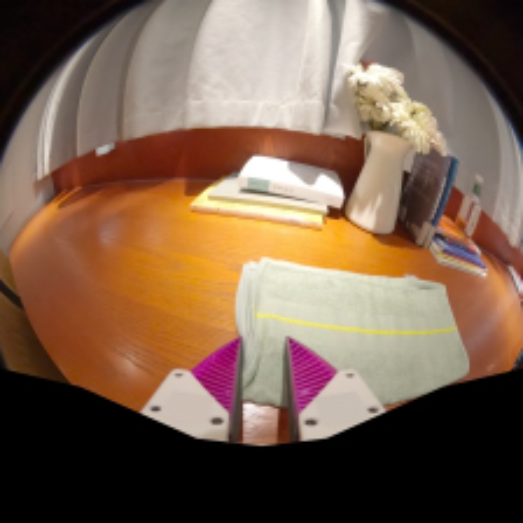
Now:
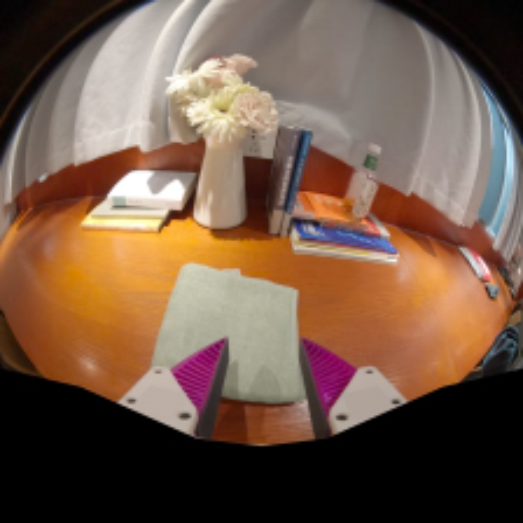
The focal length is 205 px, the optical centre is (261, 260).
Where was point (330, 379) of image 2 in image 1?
on the gripper
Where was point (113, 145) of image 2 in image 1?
[242, 118]
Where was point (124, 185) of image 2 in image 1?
[258, 168]
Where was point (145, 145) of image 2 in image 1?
[315, 127]
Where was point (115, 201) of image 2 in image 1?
[251, 184]
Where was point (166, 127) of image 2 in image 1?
[327, 115]
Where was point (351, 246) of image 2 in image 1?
[466, 260]
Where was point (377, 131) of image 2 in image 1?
[474, 162]
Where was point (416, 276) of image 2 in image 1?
[494, 289]
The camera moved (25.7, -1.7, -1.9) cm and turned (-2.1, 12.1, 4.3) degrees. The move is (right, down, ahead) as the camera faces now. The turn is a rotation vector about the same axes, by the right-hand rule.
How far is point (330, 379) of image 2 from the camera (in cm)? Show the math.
In image 1: it moves with the camera, so can't triangulate
Depth ≈ 9.2 cm
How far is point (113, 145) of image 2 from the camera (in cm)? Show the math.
In image 1: (242, 118)
Lens distortion: too large to triangulate
Depth ≈ 36.8 cm
